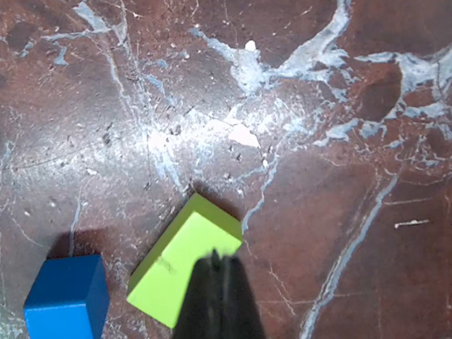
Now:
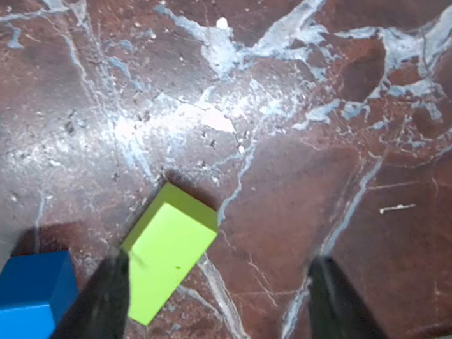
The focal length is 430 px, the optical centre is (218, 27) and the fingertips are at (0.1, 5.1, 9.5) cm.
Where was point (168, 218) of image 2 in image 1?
[196, 227]
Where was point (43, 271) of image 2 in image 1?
[77, 274]
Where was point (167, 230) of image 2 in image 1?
[194, 238]
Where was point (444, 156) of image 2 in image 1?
out of view
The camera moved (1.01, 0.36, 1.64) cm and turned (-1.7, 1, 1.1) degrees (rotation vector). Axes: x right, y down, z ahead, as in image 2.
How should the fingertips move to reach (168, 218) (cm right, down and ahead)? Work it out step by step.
In image 1: (196, 227)
Lens distortion: small
Corrected for the turn = (196, 227) rotated by (1.7, -1, -1.1) degrees = (192, 212)
Disparity in x = 192 - 168 = 24 px
Pixels from centre = 192 - 218 = -26 px
Depth = (focal length · move right - pixels from centre · move ahead) / disparity = (430 · 1.01 - (-26) · 1.64) / 24 = (434.3 - (-42.64)) / 24 = 476.94 / 24 = 19.9 cm
Right of the camera ≈ -2.3 cm
Down from the camera ≈ 8.3 cm
Offset = (right, down, depth) - fingertips = (-2.3, 8.3, 19.9) - (0.1, 5.1, 9.5) = (-2.4, 3.2, 10.4) cm
Would closing now pinch that exact spot? no
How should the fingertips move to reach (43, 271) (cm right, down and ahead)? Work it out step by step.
In image 1: (77, 274)
Lens distortion: small
Corrected for the turn = (77, 274) rotated by (1.7, -1, -1.1) degrees = (76, 261)
Disparity in x = 76 - 43 = 33 px
Pixels from centre = 76 - 218 = -142 px
Depth = (focal length · move right - pixels from centre · move ahead) / disparity = (430 · 1.01 - (-142) · 1.64) / 33 = (434.3 - (-232.88)) / 33 = 667.18 / 33 = 20.2 cm
Right of the camera ≈ -8.3 cm
Down from the camera ≈ 10.7 cm
Offset = (right, down, depth) - fingertips = (-8.3, 10.7, 20.2) - (0.1, 5.1, 9.5) = (-8.4, 5.6, 10.7) cm
Would closing now pinch that exact spot? no
